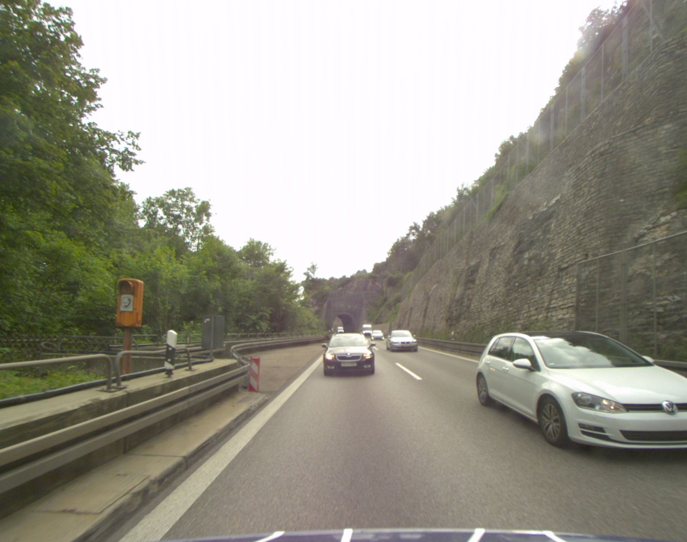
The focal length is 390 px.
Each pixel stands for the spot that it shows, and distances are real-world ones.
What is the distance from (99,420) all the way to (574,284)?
15.5 meters

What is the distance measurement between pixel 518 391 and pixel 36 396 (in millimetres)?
7796

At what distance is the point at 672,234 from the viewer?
12176 mm

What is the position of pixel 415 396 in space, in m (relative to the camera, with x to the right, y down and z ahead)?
(1.81, 3.09, 9.26)

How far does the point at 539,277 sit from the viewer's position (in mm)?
17835

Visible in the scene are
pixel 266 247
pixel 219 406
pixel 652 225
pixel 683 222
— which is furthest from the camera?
pixel 266 247

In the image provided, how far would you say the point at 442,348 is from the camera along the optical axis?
27601mm

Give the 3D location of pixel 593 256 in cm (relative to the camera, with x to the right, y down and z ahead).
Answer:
(901, -47, 1415)

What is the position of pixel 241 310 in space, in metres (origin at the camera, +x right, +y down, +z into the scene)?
(-9.08, 3.69, 34.97)

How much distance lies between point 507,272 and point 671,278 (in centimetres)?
1032

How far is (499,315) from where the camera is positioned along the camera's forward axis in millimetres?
21014

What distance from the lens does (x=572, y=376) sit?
6037 millimetres

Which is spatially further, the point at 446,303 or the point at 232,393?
the point at 446,303

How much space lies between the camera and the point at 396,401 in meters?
8.64

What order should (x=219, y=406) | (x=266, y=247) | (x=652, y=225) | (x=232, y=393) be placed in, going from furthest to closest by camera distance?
(x=266, y=247)
(x=652, y=225)
(x=232, y=393)
(x=219, y=406)

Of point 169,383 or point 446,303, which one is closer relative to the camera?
point 169,383

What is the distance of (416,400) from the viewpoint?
869 centimetres

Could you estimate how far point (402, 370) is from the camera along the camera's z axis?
583 inches

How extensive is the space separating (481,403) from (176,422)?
5349 mm

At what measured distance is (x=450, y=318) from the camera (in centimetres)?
2995

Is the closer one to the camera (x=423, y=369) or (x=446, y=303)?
(x=423, y=369)

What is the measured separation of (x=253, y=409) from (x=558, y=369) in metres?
5.67

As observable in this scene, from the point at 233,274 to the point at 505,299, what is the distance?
20.9 metres
